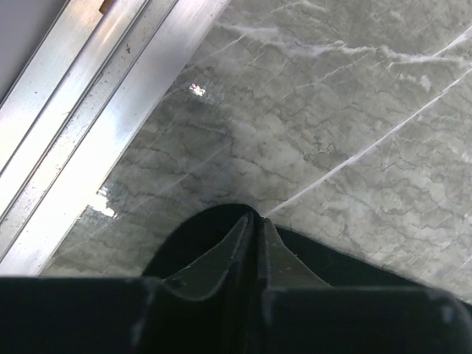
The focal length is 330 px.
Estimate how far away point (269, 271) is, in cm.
8.5
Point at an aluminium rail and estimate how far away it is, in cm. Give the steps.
Pixel: (102, 123)
Edge pixels: (29, 62), (133, 135)
Size in pixels = sqrt((133 - 29)^2 + (135 - 62)^2) = 127 px
Real size ≈ 5.2 cm
Depth = focal length * real size / size in pixels = 330 * 5.2 / 127 = 13.5 cm
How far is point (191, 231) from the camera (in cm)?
16.3
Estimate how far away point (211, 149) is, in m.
0.15
